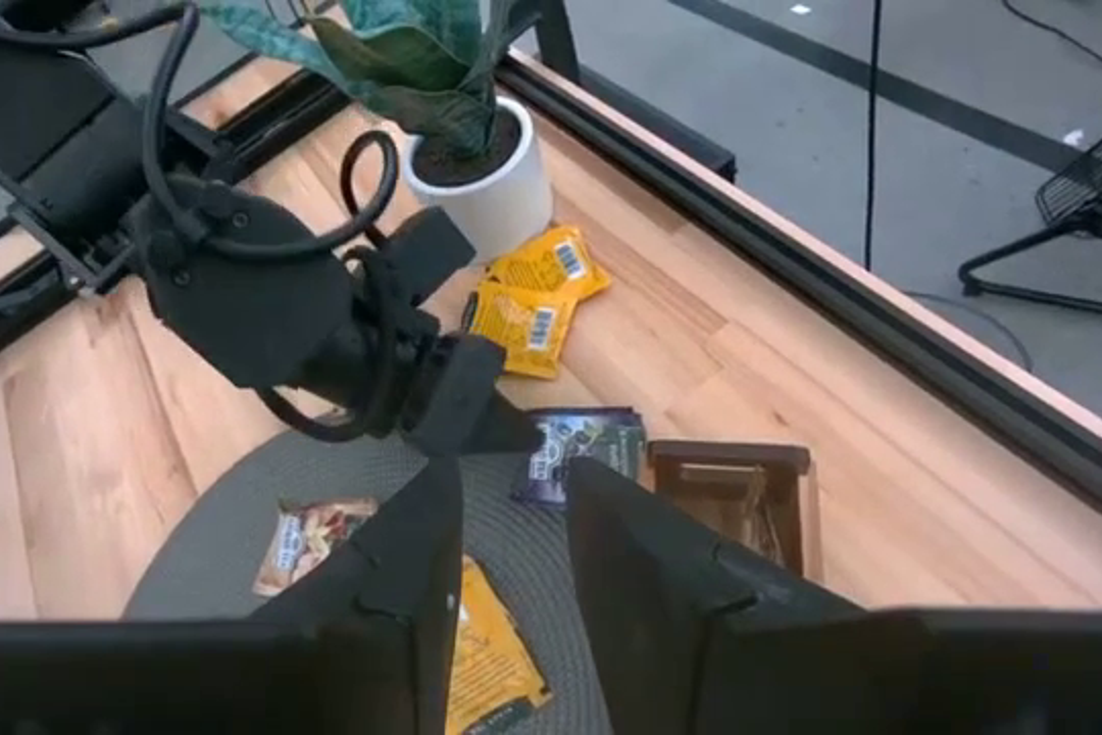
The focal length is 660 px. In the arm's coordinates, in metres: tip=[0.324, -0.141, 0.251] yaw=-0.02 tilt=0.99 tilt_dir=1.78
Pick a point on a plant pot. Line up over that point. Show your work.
Plant pot: at (498, 205)
Going straight down, the gripper lands at: (655, 700)
Offset right in the image ~ -0.051 m
Offset up in the image ~ 0.294 m
Image right, in the arm's axes = (cos(yaw), sin(yaw)) = (cos(-0.02), sin(-0.02)) = (1.000, -0.020)
Image up, in the arm's axes = (-sin(yaw), cos(yaw)) = (0.020, 1.000)
Move = offset right * image right + offset up * image up = -0.051 * (1.000, -0.020) + 0.294 * (0.020, 1.000) = (-0.045, 0.295) m
Goal = tip + move = (0.324, -0.141) + (-0.045, 0.295) = (0.279, 0.154) m
Length of the move = sqrt((-0.045)**2 + 0.295**2) = 0.298 m
Lined up before moving (within 0.02 m)? 0.298 >= 0.02, so no
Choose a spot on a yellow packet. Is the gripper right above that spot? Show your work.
Yellow packet: at (517, 317)
Going straight down, the gripper lands at: (655, 700)
Offset right in the image ~ -0.052 m
Offset up in the image ~ 0.230 m
Image right, in the arm's axes = (cos(yaw), sin(yaw)) = (cos(-0.02), sin(-0.02)) = (1.000, -0.020)
Image up, in the arm's axes = (-sin(yaw), cos(yaw)) = (0.020, 1.000)
Move = offset right * image right + offset up * image up = -0.052 * (1.000, -0.020) + 0.230 * (0.020, 1.000) = (-0.047, 0.231) m
Goal = tip + move = (0.324, -0.141) + (-0.047, 0.231) = (0.277, 0.090) m
Length of the move = sqrt((-0.047)**2 + 0.231**2) = 0.236 m
Lined up (within 0.02 m)? 0.236 >= 0.02, so no
